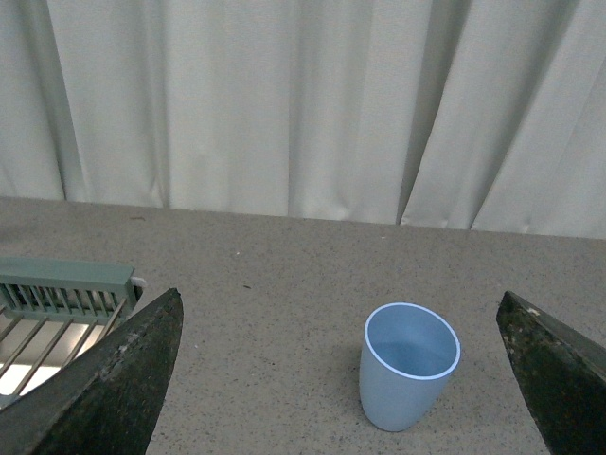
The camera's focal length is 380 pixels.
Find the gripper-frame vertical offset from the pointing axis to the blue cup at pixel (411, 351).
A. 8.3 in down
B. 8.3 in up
A. 8.3 in down
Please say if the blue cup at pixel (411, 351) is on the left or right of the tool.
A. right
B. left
A. right
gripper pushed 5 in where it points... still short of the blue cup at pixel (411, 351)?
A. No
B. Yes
B. Yes
